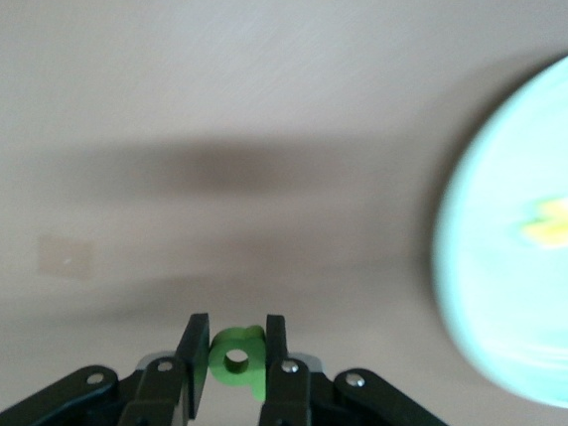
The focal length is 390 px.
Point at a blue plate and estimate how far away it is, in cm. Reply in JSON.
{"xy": [507, 226], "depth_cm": 20.8}
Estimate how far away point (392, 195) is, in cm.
20.9
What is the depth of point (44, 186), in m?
0.206
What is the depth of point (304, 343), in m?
0.229
